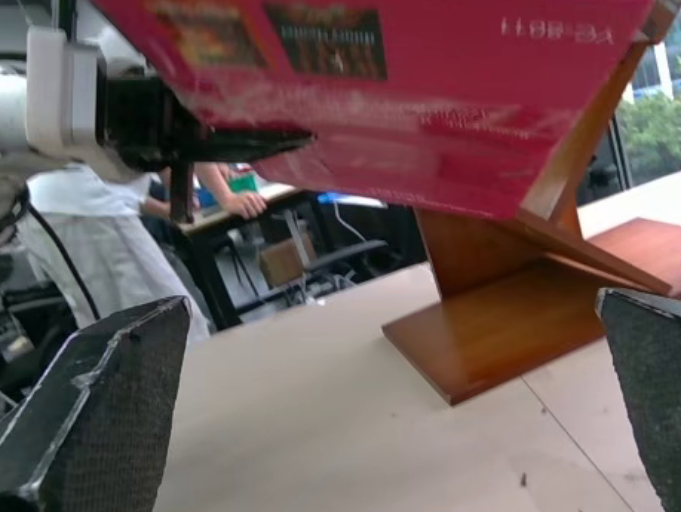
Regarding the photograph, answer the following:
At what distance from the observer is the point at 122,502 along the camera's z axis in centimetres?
7.2

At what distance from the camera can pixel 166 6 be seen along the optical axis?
19.0cm

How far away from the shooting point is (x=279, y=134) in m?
0.286

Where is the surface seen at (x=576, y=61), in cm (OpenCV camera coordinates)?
(7.1, -5.9, 17.4)

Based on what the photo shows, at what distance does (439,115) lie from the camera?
0.771ft

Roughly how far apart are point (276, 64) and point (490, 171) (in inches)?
4.83

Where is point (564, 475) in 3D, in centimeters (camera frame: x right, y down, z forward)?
(11.9, 11.6, 30.8)

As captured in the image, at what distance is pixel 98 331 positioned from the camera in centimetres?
7.8

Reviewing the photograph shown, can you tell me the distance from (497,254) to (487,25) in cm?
40.9

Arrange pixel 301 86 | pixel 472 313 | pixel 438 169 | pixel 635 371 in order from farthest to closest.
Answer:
1. pixel 472 313
2. pixel 438 169
3. pixel 301 86
4. pixel 635 371

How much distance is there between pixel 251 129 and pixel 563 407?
251 mm

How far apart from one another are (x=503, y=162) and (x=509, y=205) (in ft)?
0.235

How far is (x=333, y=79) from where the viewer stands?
0.224 meters

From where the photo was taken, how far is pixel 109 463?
0.226ft

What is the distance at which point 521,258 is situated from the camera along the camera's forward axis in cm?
56.0

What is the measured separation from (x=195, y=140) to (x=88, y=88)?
0.056 m

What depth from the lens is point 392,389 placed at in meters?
0.457

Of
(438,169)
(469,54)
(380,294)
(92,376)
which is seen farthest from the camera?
(380,294)

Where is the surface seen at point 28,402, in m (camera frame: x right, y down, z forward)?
(-0.035, 0.016, 0.065)

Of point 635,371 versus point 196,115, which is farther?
point 196,115

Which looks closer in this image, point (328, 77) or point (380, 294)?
point (328, 77)

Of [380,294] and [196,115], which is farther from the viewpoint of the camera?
[380,294]

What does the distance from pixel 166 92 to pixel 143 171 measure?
5.5cm
